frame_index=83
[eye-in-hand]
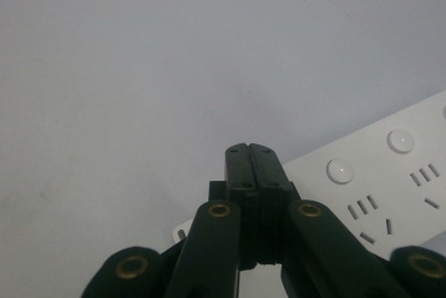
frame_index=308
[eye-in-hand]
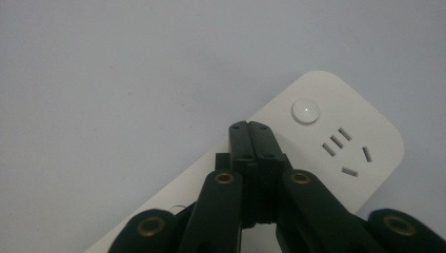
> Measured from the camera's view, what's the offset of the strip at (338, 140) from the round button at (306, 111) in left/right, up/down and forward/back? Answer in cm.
Right: 1.5 centimeters, down: 1.5 centimeters and back: 0.4 centimeters.
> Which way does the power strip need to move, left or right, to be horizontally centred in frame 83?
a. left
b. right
a. left
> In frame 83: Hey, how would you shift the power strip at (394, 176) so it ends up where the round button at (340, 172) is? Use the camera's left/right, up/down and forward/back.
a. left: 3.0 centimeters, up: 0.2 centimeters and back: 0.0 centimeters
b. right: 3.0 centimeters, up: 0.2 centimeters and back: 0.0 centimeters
a. left: 3.0 centimeters, up: 0.2 centimeters and back: 0.0 centimeters
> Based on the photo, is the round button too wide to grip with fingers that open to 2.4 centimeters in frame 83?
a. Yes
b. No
b. No
